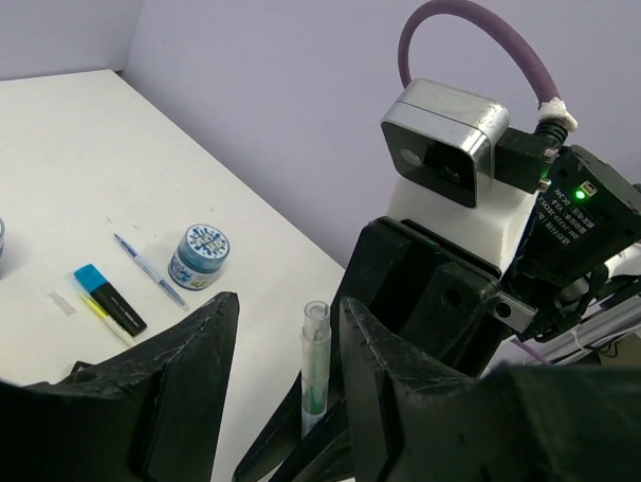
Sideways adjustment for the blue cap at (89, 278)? 251mm to the left
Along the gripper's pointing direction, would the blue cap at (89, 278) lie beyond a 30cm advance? no
